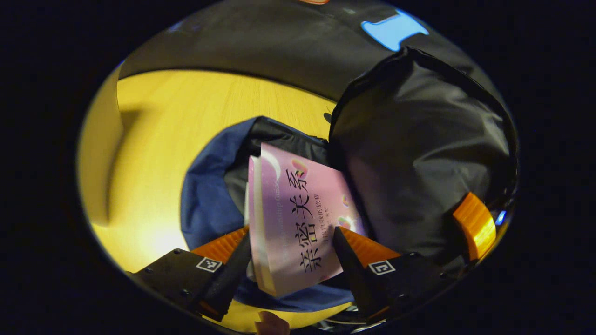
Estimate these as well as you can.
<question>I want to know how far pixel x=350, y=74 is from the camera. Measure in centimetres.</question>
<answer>33.3 centimetres</answer>
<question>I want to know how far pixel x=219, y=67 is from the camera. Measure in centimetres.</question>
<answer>25.9 centimetres</answer>
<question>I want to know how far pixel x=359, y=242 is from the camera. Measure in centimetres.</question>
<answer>10.4 centimetres</answer>
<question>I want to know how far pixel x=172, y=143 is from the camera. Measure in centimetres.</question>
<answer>19.5 centimetres</answer>
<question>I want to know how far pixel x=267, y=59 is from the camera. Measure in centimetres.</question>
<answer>26.7 centimetres</answer>
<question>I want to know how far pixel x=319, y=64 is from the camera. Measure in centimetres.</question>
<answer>30.3 centimetres</answer>
